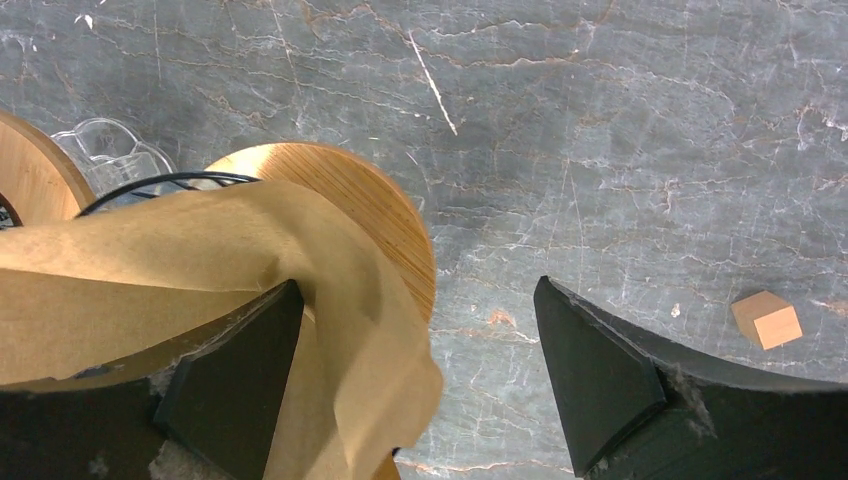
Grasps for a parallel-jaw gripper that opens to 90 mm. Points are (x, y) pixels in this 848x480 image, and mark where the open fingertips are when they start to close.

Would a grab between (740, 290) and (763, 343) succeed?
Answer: Yes

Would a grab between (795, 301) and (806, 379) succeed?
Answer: No

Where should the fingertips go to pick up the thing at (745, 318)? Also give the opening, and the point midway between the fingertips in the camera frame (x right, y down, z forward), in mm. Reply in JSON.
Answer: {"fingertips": [[738, 278], [773, 351]], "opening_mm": 66, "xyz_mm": [233, 52, 299]}

